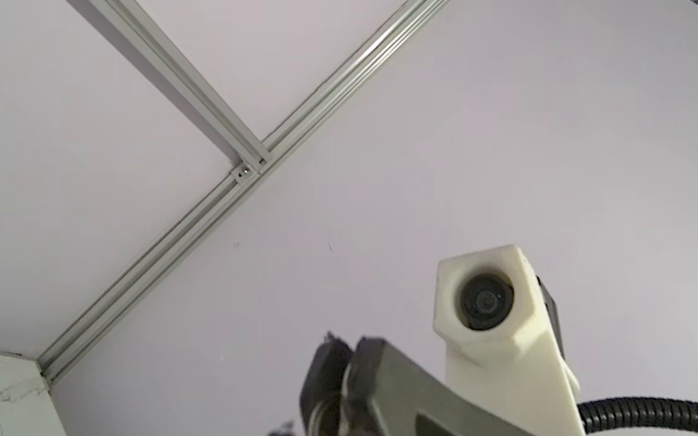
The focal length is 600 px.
Measured from the camera, the point at (176,235) is 86 cm away.
The point at (633,193) lies at roughly 75 cm from the camera.
The distance between the camera and the point at (614,44) comes out to 80 cm.
Looking through the camera, the point at (390,6) is about 84 cm away.
In this image, the depth of the point at (332,226) is roughly 83 cm.
